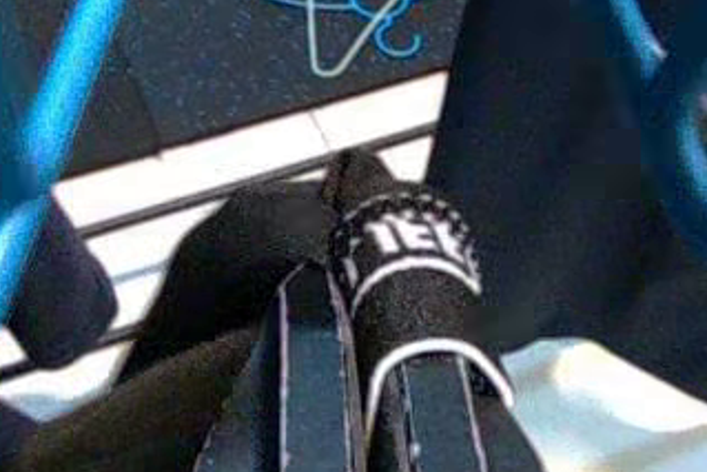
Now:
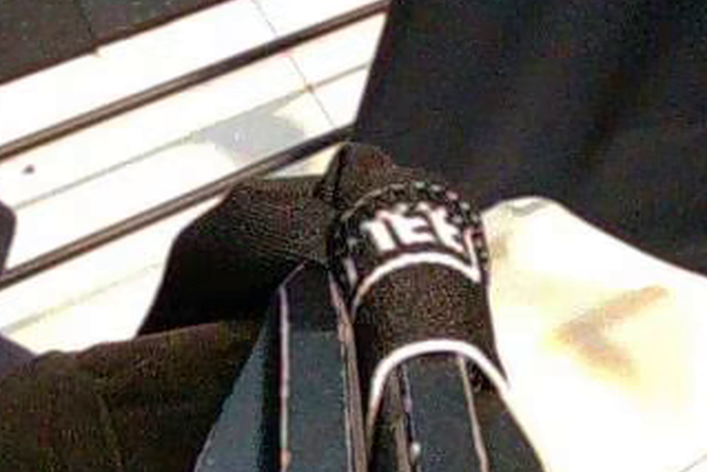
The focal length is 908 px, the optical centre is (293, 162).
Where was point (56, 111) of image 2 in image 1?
[116, 208]
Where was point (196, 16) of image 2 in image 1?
[255, 128]
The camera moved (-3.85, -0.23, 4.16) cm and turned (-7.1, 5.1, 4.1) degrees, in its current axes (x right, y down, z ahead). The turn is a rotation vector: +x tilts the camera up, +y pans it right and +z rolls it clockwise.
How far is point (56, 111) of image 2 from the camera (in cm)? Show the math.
Same point in image 1: (116, 208)
Lens distortion: small
With the camera's turn undone = (116, 208) rotated by (7.1, -5.1, -4.1) degrees = (30, 111)
Shift in x = 30 - 56 = -26 px
Pixels from centre = 30 - 293 = -263 px
Depth = (focal length * move right - pixels from centre * move ahead) / shift = (908 * (-3.85) - (-263) * 4.16) / (-26) = (-3495.8 - (-1094.08)) / (-26) = -2401.72 / (-26) = 92.4 cm
